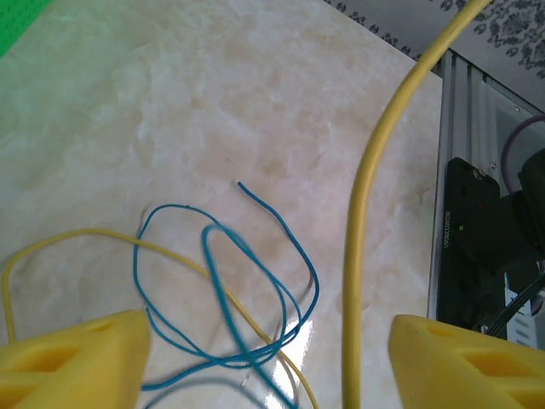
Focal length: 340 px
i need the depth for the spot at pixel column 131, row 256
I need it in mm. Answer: 215 millimeters
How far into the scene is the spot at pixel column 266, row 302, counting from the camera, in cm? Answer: 23.7 centimeters
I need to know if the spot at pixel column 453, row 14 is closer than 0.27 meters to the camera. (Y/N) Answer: N
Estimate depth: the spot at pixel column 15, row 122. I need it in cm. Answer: 22.0 centimeters
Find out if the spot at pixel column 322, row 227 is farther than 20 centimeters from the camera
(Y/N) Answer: Y
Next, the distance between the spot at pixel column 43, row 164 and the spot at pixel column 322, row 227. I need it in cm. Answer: 20.7 centimeters
